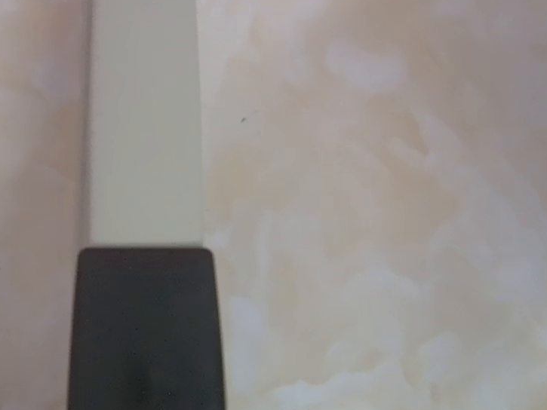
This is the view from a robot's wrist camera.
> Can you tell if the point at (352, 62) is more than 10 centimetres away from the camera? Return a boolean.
True
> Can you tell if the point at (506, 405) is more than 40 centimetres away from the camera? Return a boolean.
False
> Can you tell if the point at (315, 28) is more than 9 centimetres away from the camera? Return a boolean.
True
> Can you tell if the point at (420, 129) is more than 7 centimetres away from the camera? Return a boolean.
True
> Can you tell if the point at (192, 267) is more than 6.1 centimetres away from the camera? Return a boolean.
True
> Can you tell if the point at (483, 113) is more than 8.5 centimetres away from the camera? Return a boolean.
True
